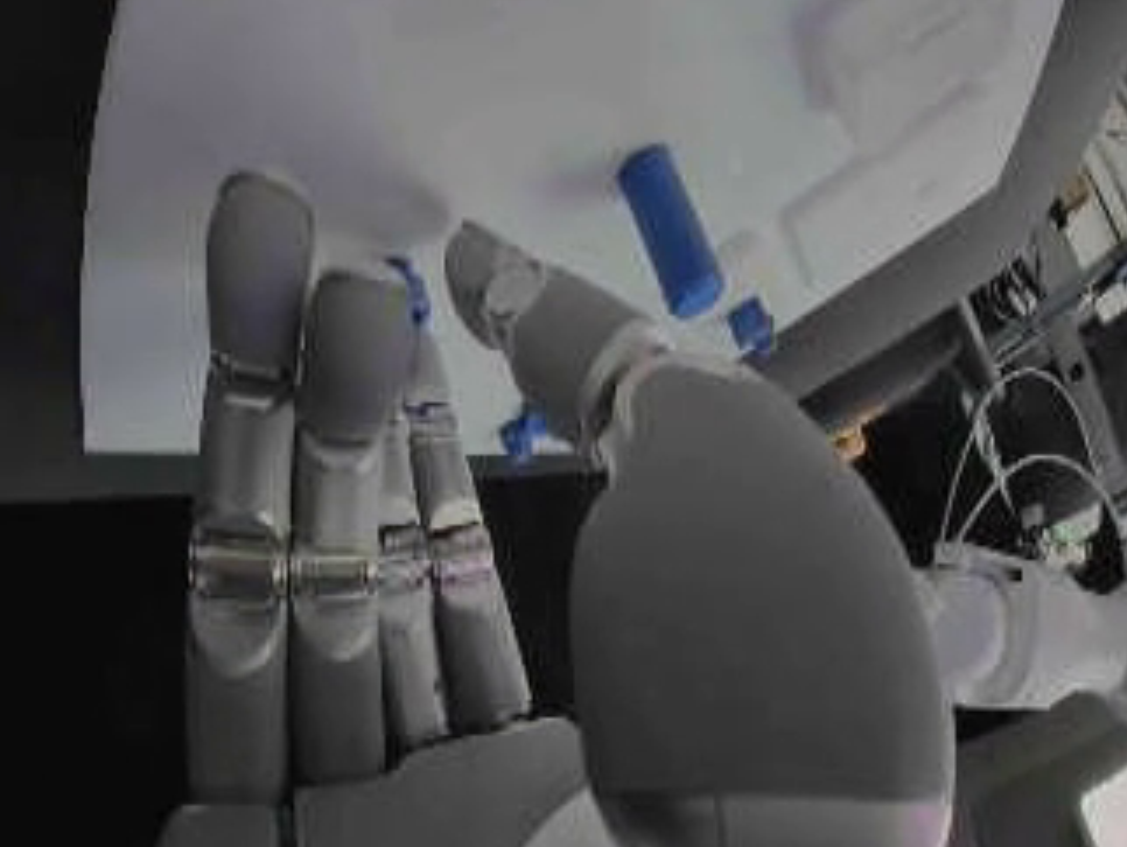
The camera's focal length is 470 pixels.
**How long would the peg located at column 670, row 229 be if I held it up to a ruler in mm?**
~42 millimeters.

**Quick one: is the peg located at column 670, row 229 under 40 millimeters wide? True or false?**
True.

